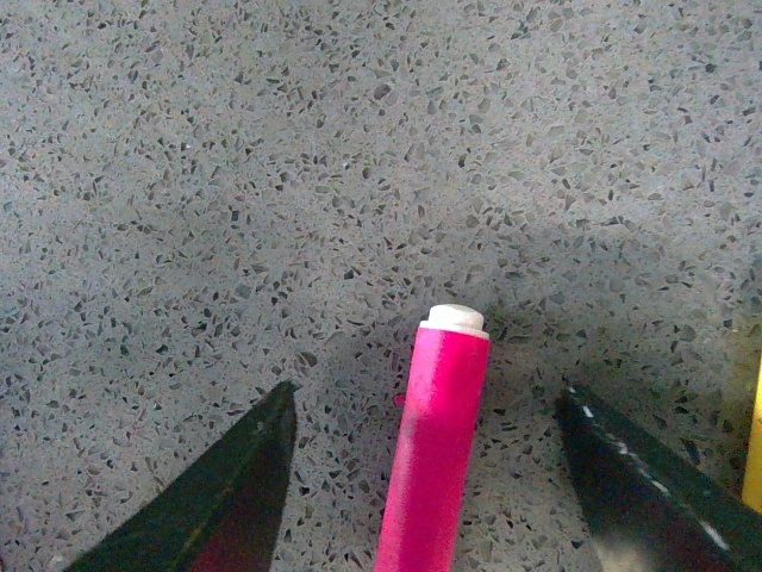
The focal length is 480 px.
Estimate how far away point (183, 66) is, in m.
0.13
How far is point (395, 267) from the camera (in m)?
0.11
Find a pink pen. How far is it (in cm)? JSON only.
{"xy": [419, 529], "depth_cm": 8.7}
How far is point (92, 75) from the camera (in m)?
0.13
